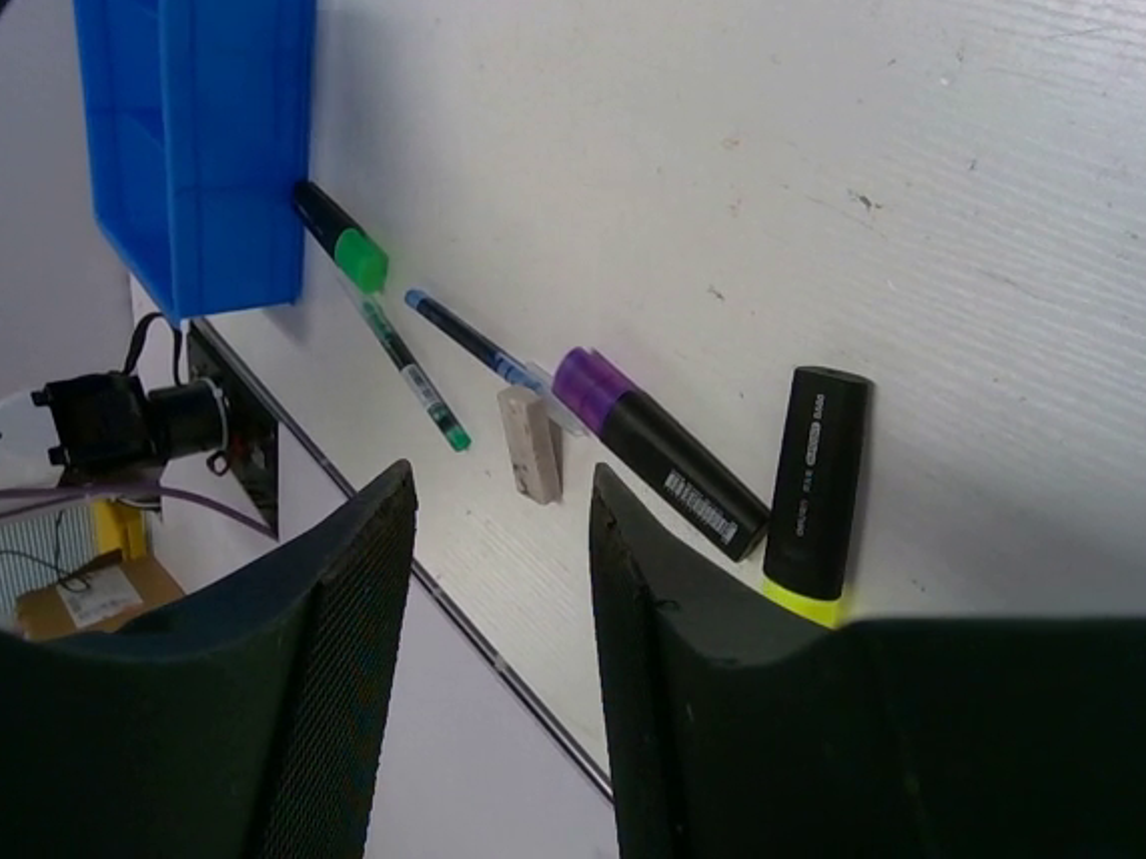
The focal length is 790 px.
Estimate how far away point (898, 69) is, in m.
0.216
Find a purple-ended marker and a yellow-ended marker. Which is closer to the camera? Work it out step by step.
Purple-ended marker: pixel (656, 449), depth ≈ 29.7 cm
Yellow-ended marker: pixel (814, 487), depth ≈ 24.8 cm
Depths: 24.8 < 29.7
Closer: yellow-ended marker
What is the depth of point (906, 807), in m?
0.030
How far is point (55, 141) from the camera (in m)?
0.777
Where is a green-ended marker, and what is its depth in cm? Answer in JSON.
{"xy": [339, 245], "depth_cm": 45.6}
